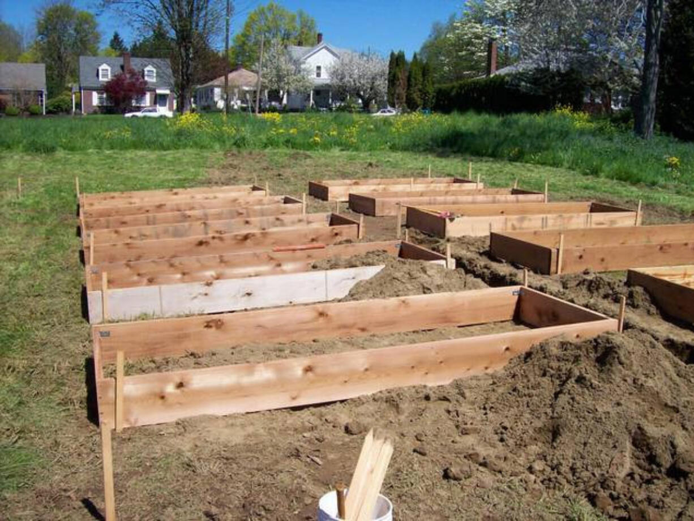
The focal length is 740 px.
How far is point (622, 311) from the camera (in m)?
5.238
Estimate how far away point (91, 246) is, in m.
7.385
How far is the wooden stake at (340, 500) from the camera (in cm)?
250.0
